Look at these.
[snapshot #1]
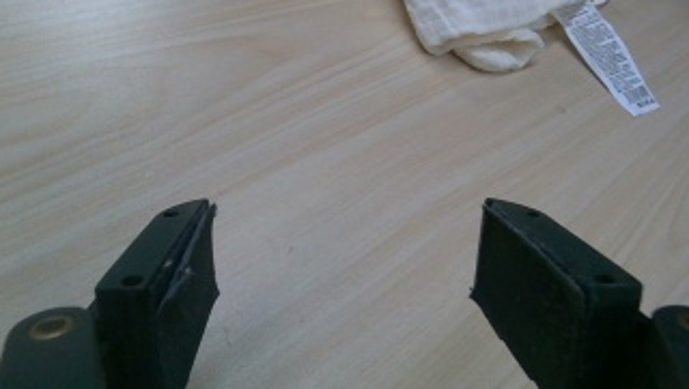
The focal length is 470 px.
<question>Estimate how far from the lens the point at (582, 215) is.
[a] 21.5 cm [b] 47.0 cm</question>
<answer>[a]</answer>
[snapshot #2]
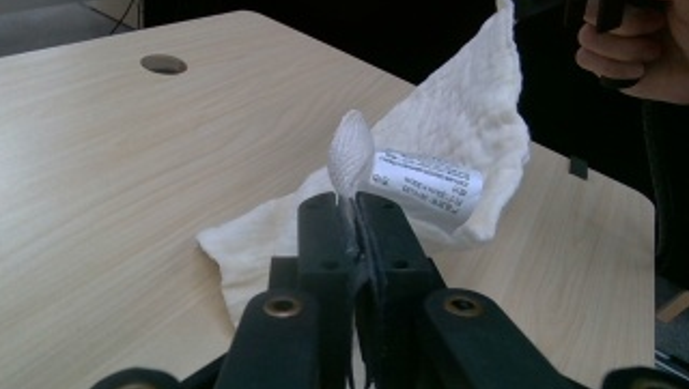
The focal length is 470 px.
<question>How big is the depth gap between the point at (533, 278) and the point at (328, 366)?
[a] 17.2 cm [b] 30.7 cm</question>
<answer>[b]</answer>
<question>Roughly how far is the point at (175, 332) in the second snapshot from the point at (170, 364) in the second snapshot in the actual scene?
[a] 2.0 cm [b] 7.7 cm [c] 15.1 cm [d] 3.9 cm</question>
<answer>[a]</answer>
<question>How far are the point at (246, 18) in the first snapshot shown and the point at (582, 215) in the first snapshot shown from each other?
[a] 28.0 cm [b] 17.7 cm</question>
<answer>[b]</answer>
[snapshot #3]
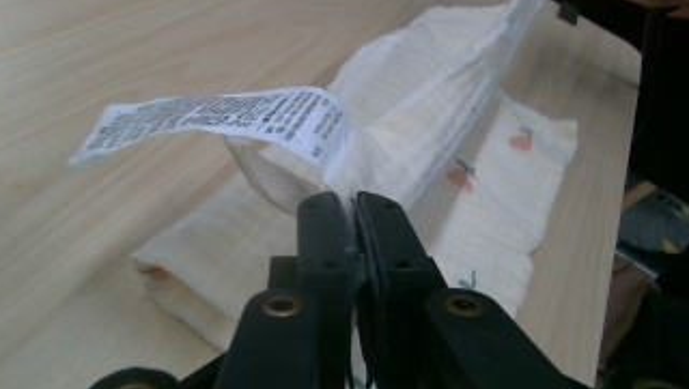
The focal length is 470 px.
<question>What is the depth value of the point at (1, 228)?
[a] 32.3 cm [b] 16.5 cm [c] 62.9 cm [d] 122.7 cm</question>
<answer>[b]</answer>
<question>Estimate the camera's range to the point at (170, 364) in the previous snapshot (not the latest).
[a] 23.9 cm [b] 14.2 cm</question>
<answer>[a]</answer>
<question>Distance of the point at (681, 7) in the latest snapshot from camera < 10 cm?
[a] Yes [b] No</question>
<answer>[b]</answer>
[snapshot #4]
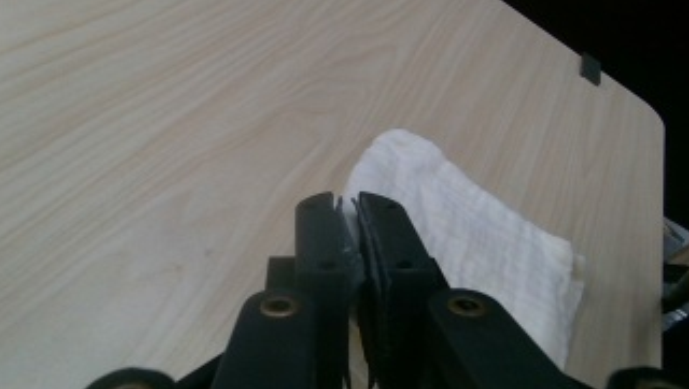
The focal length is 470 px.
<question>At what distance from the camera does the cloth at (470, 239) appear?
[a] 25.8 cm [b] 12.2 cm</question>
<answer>[a]</answer>
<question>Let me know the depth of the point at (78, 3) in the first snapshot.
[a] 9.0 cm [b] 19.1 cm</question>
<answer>[b]</answer>
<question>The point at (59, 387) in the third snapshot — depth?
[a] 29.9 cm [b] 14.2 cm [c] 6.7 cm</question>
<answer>[b]</answer>
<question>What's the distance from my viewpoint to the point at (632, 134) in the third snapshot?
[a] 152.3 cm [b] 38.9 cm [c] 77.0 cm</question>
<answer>[b]</answer>
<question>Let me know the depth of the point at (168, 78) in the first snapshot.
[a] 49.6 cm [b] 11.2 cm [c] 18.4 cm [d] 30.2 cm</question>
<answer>[c]</answer>
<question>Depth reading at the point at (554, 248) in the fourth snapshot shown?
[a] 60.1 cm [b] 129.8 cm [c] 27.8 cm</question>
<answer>[c]</answer>
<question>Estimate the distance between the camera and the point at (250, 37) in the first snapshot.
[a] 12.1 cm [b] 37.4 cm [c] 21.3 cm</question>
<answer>[c]</answer>
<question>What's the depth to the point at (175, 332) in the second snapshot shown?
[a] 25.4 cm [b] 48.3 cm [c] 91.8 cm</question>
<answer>[a]</answer>
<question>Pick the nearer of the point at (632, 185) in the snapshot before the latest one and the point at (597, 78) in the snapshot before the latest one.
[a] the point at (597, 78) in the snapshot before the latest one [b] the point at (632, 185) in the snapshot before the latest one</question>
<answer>[a]</answer>
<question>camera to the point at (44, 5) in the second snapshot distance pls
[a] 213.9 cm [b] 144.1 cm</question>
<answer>[b]</answer>
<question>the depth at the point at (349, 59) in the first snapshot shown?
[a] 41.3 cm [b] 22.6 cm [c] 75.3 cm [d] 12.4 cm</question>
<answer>[b]</answer>
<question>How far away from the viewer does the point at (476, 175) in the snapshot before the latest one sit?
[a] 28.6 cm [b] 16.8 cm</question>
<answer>[a]</answer>
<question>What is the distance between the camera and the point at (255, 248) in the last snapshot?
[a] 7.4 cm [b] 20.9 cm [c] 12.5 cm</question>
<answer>[b]</answer>
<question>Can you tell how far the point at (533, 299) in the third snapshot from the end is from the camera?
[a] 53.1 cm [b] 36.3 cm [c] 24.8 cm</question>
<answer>[b]</answer>
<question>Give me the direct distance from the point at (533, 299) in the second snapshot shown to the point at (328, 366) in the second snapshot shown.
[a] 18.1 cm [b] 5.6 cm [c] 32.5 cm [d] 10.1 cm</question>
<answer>[c]</answer>
